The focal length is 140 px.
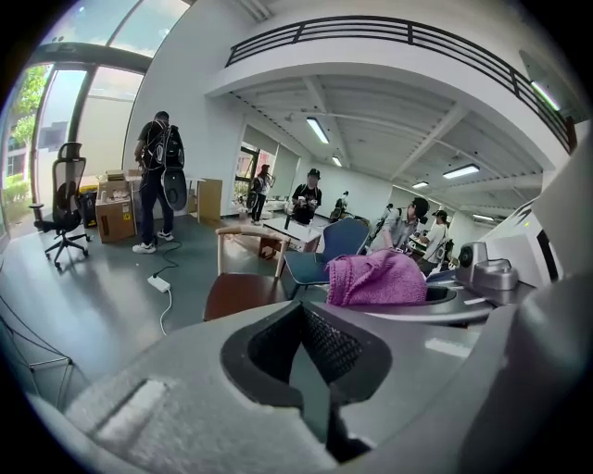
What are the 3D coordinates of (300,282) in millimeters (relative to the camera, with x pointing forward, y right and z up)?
(816, 11, -287)

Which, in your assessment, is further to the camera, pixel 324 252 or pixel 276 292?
pixel 324 252

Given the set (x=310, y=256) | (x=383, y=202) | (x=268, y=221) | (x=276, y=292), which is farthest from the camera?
(x=383, y=202)

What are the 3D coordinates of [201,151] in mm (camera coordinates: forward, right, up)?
(2146, -1880, 1628)

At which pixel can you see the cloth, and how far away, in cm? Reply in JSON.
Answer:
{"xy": [375, 280], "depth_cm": 10.0}

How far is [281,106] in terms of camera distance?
2346 mm

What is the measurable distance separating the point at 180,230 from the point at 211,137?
1936 mm

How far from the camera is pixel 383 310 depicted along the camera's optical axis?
0.264 ft

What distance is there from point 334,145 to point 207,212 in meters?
4.082

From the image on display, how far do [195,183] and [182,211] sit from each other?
0.567 meters

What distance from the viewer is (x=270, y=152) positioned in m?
4.044

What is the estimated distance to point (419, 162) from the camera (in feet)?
9.066

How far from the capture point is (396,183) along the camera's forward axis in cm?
471.7

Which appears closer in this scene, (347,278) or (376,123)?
(347,278)

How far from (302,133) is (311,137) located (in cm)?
31.8

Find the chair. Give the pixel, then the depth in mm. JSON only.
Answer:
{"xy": [243, 293], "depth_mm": 625}

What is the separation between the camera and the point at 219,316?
477 mm

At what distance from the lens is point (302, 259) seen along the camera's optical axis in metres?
1.061

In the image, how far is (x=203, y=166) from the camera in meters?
2.315
